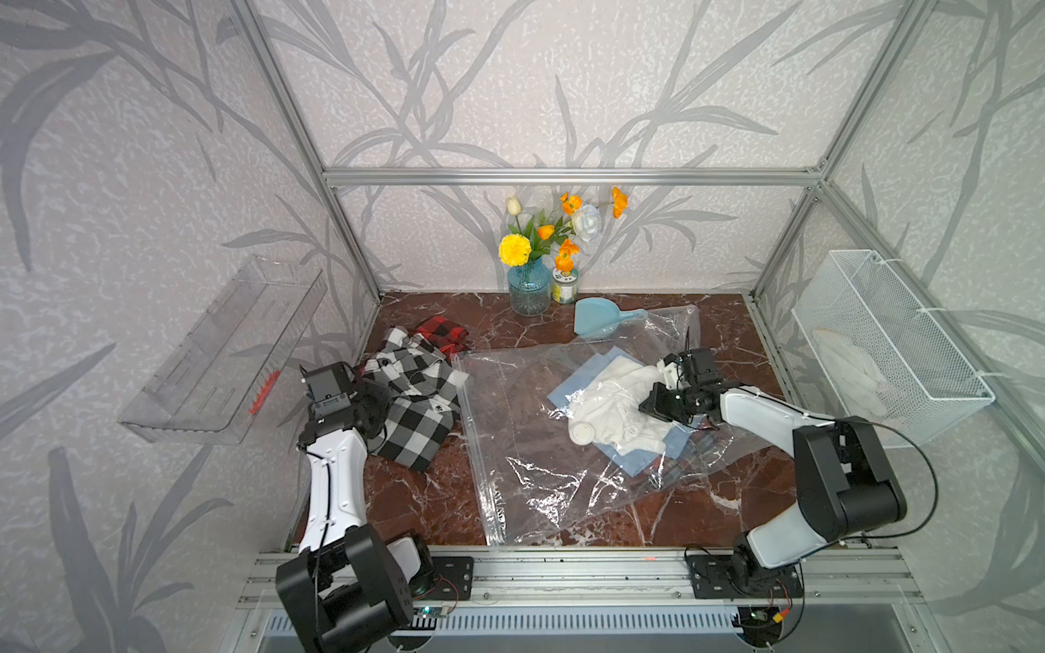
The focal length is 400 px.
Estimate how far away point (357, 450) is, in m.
0.556
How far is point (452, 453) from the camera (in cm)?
91.5
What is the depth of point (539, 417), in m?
0.897
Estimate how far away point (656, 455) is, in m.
0.874
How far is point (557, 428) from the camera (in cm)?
88.6
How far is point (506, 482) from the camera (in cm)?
86.9
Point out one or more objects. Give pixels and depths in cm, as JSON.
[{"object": "blue glass flower vase", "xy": [530, 295], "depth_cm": 110.0}, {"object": "small white lidded jar", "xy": [564, 291], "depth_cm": 117.5}]
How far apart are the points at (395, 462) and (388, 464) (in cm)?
3.0
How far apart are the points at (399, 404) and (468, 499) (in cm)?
26.3
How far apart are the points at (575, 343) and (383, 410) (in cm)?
53.5
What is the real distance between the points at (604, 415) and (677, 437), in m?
0.168
